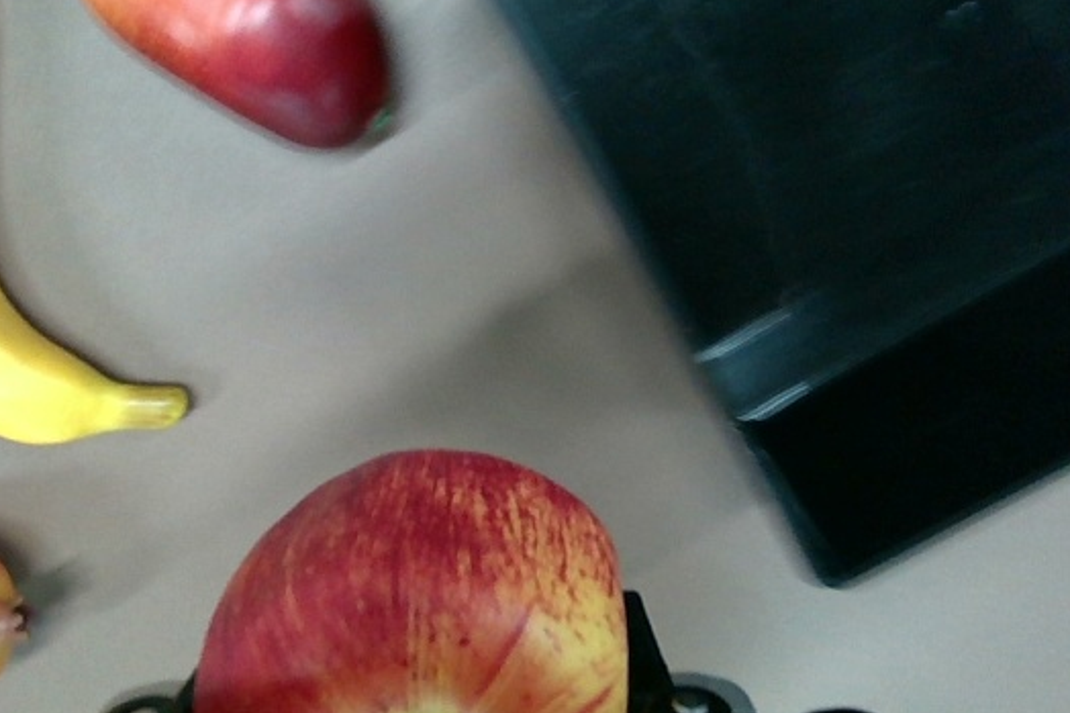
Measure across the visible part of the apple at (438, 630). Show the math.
Physical size ≈ 6.0 cm
Endpoints: (209, 630), (625, 630)
Size in the image = 625 - 209 = 416 px
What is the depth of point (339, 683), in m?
0.101
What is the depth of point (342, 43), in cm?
24.3
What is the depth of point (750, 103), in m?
0.304
